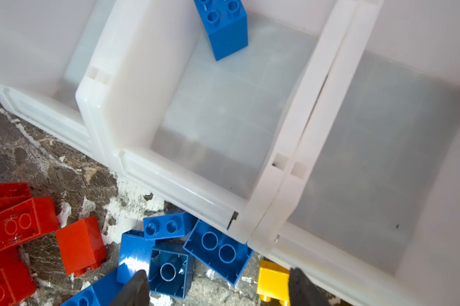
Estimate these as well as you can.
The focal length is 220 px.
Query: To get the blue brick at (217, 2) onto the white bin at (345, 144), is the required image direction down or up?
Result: down
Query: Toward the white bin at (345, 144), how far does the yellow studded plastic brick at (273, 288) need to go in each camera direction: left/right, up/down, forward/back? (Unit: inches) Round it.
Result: right: 2, up: 4 and forward: 0
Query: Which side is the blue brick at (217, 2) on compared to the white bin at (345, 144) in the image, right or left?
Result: left
